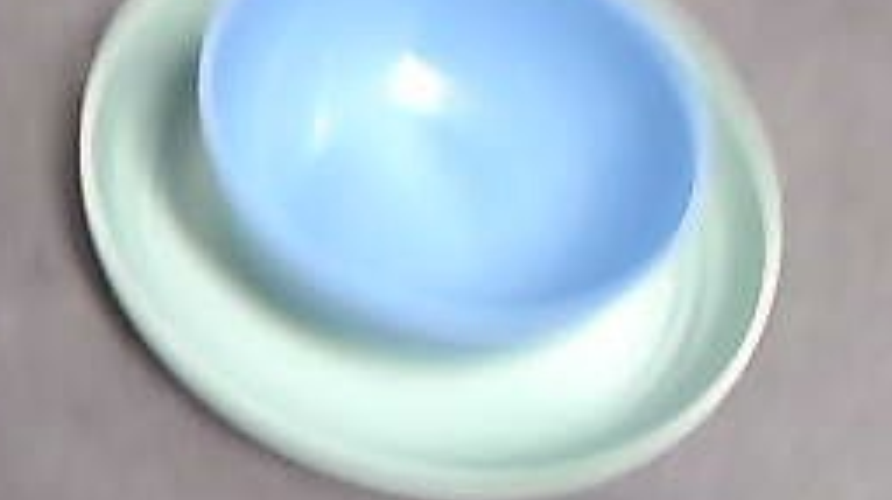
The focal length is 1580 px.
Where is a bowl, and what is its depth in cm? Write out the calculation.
Location: (446, 124)
Edges: (226, 196), (677, 46)
Apparent size = sqrt((677 - 226)**2 + (196 - 46)**2) = 475 px
Real size ~ 13.4 cm
Distance from the camera = focal length * real size / apparent size = 1580 * 13.4 / 475 = 44.6 cm
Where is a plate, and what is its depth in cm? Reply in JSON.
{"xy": [620, 389], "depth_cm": 44.8}
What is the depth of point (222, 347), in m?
0.426
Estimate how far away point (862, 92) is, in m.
0.526
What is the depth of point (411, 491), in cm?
41.0
